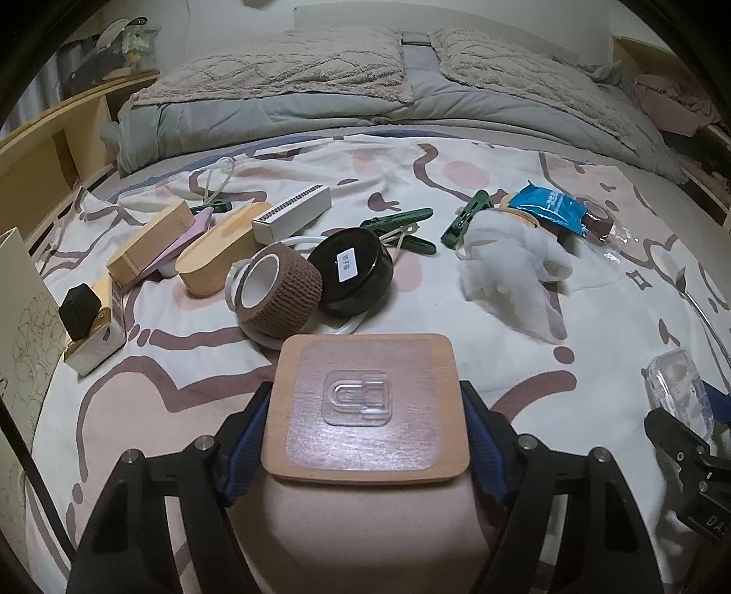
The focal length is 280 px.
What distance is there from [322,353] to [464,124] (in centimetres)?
64.9

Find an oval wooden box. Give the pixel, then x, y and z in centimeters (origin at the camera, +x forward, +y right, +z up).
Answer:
[219, 253], at (16.0, -9.1, 3.8)

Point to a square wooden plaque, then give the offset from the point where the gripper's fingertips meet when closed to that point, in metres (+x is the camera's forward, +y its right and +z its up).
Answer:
(365, 406), offset (-0.033, 0.001, 0.001)

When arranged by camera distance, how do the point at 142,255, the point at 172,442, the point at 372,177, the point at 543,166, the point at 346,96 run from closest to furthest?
the point at 172,442
the point at 142,255
the point at 372,177
the point at 543,166
the point at 346,96

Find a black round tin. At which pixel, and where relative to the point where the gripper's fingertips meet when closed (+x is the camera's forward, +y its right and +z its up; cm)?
[352,272], offset (0.3, -0.5, 5.5)

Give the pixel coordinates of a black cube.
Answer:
(80,305)

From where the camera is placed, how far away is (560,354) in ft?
0.388

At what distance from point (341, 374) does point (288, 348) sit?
0.089ft

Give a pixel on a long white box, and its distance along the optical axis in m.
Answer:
[292,214], 0.177 m

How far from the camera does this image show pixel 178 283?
0.172m

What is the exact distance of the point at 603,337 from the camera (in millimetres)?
122

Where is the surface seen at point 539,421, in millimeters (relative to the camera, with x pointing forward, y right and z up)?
(98, 76, -47)

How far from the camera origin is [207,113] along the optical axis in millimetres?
424

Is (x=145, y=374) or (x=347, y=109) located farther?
(x=347, y=109)

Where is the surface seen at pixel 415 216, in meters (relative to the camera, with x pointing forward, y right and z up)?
(0.160, 0.031, 0.058)

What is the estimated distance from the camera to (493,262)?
0.422 ft

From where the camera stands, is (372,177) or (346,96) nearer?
(372,177)

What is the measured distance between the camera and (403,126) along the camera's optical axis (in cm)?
49.5

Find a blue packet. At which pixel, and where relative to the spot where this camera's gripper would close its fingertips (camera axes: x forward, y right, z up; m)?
(546, 205), offset (0.046, 0.145, 0.120)

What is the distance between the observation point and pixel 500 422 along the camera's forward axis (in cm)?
8.1

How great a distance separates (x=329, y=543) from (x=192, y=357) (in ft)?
0.369

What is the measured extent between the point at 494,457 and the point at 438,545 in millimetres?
40

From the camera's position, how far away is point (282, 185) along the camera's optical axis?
23.7 cm
